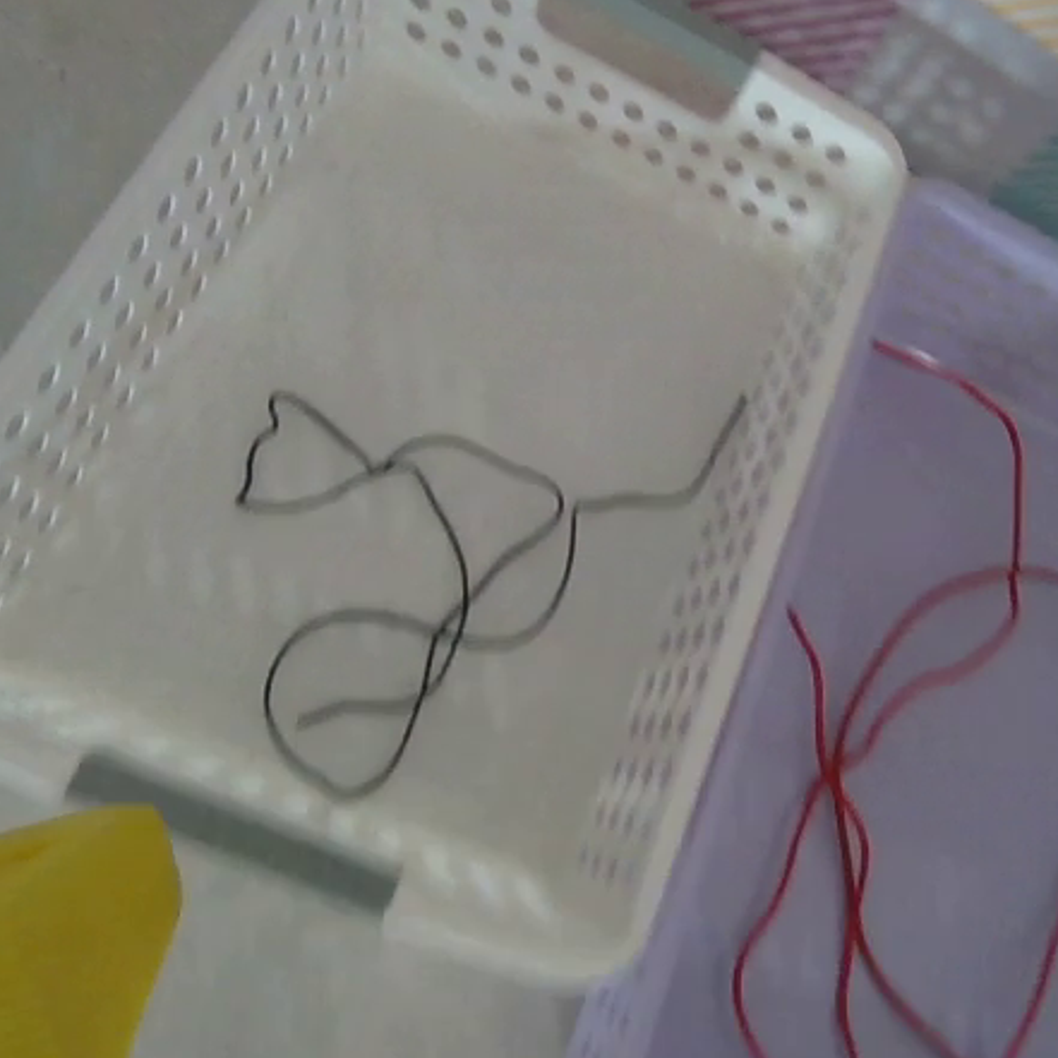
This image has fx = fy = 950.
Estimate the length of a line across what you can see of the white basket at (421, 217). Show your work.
Real size ≈ 20.9 cm
Edge pixels: (69, 269), (776, 555)
Apparent size = √((776 - 69)² + (555 - 269)²) = 763 px
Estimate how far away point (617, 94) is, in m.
0.356
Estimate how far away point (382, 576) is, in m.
0.324
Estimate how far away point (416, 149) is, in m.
0.368
